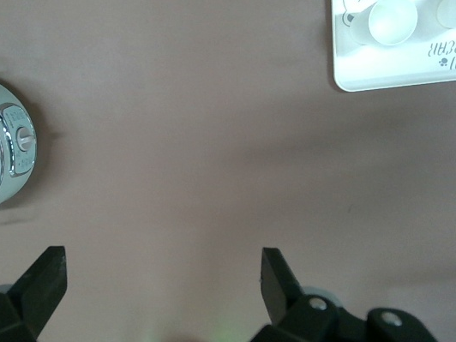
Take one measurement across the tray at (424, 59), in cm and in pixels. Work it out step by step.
Physical size ≈ 19.0 cm
Edge pixels: (332, 24), (436, 20)
Size in the image = √((436 − 332)² + (24 − 20)²) = 104 px
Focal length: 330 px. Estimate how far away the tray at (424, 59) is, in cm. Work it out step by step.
Distance from the camera = focal length × physical size ÷ size in the image = 330 × 19.0 ÷ 104 = 60.3 cm
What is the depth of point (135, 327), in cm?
70.7
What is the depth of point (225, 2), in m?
0.593
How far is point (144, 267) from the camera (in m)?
0.682
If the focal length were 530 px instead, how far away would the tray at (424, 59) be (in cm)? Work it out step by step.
Distance from the camera = focal length × physical size ÷ size in the image = 530 × 19.0 ÷ 104 = 96.8 cm
